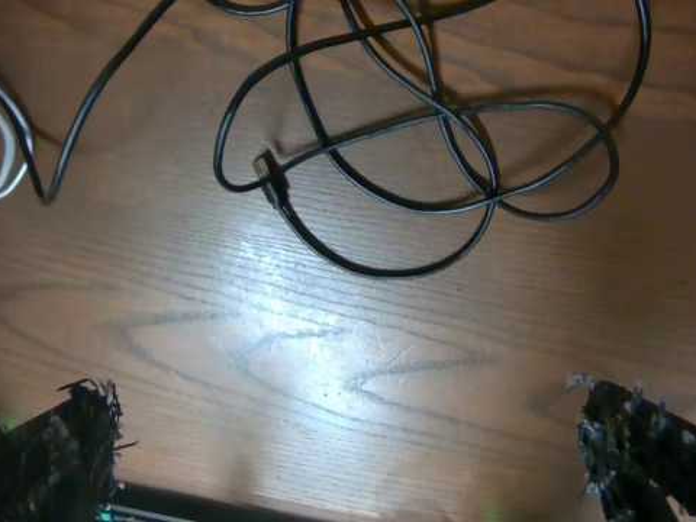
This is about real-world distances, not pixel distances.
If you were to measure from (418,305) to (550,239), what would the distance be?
0.099 metres

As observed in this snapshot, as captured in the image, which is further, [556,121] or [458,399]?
[458,399]

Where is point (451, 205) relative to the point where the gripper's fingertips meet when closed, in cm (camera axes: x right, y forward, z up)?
(7.1, 21.9, 7.1)

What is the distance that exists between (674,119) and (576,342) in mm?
158

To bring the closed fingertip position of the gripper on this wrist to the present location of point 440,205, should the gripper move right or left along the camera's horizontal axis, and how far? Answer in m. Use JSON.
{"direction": "right", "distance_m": 0.064}

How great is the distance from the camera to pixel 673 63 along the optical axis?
273 mm

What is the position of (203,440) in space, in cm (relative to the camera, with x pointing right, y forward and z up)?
(-12.5, 40.6, -15.6)

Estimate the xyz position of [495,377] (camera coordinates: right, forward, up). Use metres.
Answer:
(0.111, 0.358, -0.088)

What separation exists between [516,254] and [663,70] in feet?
0.443

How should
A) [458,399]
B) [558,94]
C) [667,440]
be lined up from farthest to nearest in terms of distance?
[458,399], [558,94], [667,440]

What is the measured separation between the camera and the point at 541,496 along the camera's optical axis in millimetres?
396

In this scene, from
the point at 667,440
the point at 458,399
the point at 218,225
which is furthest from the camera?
the point at 458,399

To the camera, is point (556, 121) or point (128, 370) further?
point (128, 370)

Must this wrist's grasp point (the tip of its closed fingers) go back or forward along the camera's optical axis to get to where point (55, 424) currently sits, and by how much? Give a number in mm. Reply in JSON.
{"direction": "back", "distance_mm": 18}

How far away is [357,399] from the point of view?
14.80 inches

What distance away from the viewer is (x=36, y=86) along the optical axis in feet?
1.006

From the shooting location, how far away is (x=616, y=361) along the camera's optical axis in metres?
0.345

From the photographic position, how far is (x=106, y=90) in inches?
11.97

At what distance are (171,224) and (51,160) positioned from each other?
0.095 meters

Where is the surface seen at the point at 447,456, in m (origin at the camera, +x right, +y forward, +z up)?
(0.082, 0.389, -0.160)

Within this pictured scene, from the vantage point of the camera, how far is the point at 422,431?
382 millimetres

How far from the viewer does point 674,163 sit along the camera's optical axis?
29.2 centimetres

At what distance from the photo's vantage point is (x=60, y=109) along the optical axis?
1.020 ft

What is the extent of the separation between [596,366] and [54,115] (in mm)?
422

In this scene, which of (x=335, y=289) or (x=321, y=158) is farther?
(x=335, y=289)

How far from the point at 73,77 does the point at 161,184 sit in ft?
0.287

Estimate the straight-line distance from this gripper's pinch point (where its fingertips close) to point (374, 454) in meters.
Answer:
0.327
